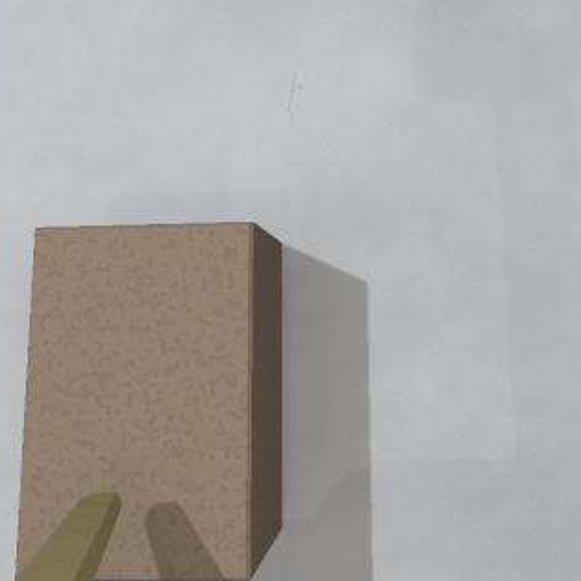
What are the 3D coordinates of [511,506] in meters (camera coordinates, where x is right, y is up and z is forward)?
(0.059, -0.057, 0.152)

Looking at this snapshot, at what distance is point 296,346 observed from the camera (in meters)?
0.17

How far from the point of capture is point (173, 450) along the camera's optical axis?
13.4 centimetres

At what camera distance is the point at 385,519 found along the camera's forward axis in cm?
15.8

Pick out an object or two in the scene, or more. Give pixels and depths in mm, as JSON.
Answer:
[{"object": "box", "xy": [156, 395], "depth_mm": 136}]

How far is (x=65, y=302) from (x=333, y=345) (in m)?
0.07

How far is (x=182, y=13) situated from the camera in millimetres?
179

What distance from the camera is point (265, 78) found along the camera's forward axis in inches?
6.80

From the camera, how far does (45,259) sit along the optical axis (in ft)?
0.47

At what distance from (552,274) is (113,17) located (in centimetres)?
15.1

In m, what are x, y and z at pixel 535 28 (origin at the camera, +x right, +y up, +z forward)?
(0.072, 0.077, 0.159)

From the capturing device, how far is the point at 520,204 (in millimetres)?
156

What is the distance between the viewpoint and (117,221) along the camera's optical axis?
178mm
